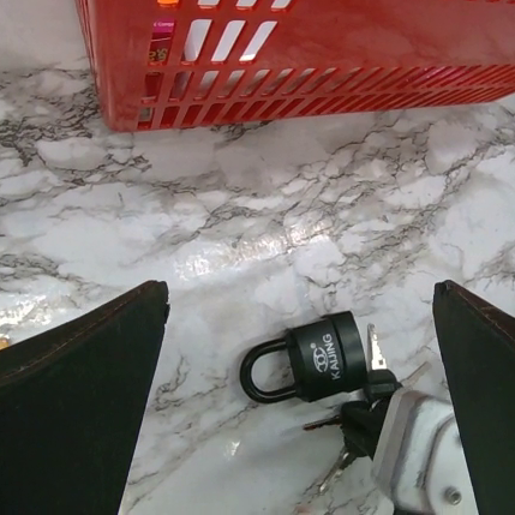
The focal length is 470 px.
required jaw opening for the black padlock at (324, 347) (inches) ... 2.0
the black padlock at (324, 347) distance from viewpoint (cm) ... 32.9
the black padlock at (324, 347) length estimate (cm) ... 8.7
